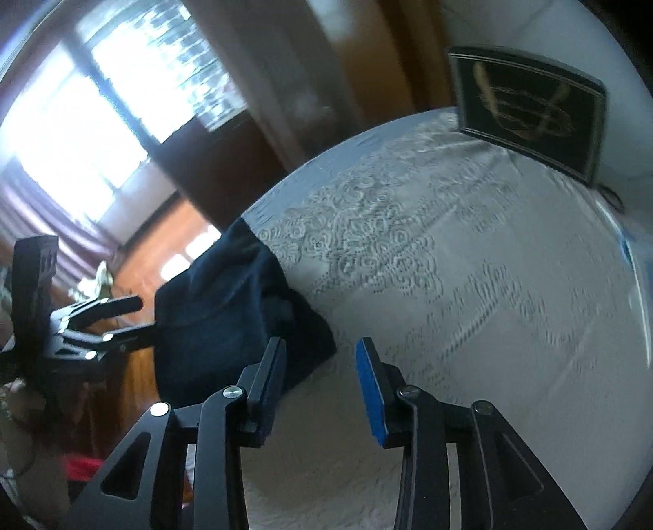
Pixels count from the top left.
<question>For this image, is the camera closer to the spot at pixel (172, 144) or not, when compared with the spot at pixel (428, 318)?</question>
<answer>Nope</answer>
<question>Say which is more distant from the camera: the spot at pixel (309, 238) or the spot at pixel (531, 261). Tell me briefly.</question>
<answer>The spot at pixel (309, 238), I'd say.</answer>
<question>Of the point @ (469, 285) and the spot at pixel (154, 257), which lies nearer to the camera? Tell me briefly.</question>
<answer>The point @ (469, 285) is closer.</answer>
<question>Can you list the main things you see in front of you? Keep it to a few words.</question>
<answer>Table, pale tablecloth, dark folded cloth, chair, window, curtains</answer>
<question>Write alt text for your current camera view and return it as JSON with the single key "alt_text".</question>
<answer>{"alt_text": "A robot gripper above a round table with a pale patterned cover and a dark cloth draped at its edge, in a room with a bright window."}</answer>
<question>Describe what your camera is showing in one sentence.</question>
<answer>My open gripper is over a round table with a pale, patterned cover, where a dark piece of fabric hangs over the edge, with a dark chair back on the far side and a bright window beyond a wooden floor.</answer>
